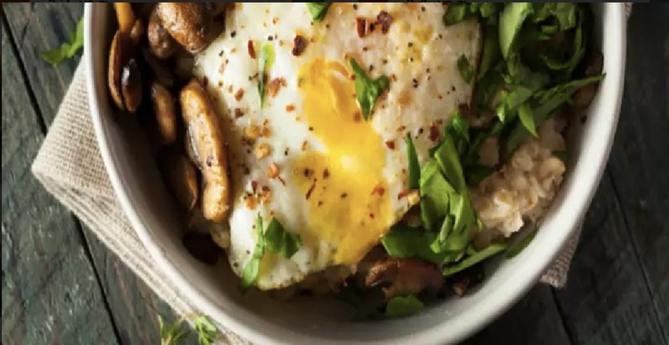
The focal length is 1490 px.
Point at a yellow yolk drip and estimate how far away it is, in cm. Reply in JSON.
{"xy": [342, 165], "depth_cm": 38.4}
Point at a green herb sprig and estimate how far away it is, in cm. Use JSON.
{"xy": [66, 47], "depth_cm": 46.7}
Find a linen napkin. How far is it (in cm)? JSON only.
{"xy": [104, 211], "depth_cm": 46.2}
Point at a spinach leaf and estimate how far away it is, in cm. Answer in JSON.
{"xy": [545, 109], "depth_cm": 39.6}
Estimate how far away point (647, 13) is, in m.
0.475
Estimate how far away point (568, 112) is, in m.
0.408
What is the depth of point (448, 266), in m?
0.402
